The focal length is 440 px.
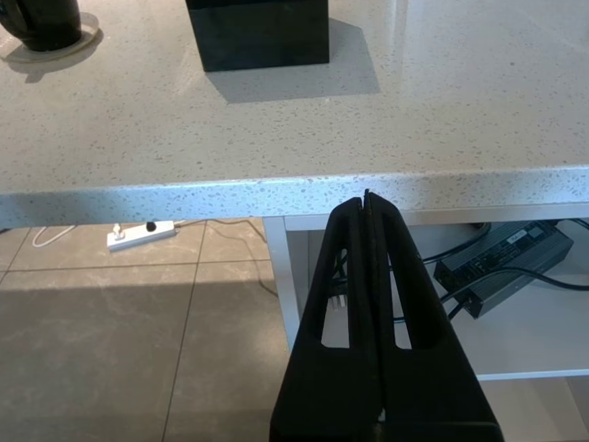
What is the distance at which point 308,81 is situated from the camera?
41.7 centimetres

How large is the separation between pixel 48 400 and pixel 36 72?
0.93 m

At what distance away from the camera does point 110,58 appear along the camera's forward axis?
484 mm

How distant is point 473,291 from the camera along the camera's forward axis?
60.5cm

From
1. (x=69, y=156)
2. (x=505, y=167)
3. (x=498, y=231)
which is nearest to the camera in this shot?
(x=505, y=167)

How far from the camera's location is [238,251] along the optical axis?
1312mm

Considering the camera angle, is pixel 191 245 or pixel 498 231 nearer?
pixel 498 231

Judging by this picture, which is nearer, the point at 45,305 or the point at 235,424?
the point at 235,424

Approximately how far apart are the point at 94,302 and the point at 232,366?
18.06 inches

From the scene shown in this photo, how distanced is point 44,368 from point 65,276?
282 millimetres

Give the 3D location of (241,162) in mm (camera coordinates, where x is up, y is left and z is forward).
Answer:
(45, 40, 341)

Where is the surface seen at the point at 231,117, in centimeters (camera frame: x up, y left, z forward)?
(9.0, 5.4, 38.5)

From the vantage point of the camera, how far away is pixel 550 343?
0.60m

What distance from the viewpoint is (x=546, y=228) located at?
683 mm

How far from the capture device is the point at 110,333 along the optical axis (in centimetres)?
119.6

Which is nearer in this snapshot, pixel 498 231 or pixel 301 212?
pixel 301 212

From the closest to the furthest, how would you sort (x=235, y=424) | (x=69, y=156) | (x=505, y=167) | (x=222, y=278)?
(x=505, y=167), (x=69, y=156), (x=235, y=424), (x=222, y=278)

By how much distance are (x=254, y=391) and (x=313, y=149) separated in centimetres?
84.4

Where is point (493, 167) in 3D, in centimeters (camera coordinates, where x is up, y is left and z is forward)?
(4.1, -15.0, 31.7)

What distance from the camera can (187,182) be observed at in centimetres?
32.9

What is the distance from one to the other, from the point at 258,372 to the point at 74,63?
31.85 inches

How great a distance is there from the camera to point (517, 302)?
25.64 inches

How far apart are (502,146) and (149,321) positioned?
107.9 centimetres
